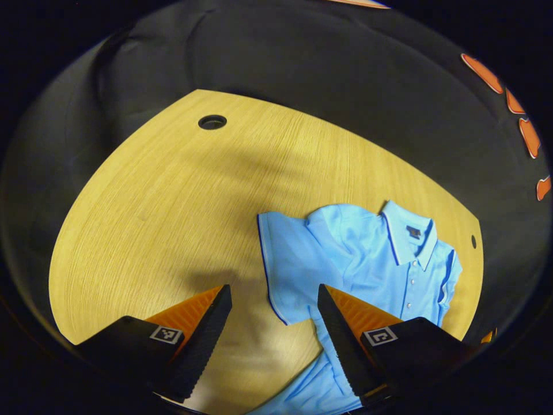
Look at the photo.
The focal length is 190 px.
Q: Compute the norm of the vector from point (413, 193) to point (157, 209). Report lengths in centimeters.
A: 49.8 cm
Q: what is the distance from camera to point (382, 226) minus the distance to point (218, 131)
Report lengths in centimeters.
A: -4.2 cm
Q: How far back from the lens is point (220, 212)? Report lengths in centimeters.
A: 23.1 cm
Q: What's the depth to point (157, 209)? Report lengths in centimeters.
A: 21.2 cm
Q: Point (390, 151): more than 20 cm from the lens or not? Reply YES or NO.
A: YES
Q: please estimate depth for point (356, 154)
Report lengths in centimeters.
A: 35.3 cm
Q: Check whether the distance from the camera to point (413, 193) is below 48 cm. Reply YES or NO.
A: YES
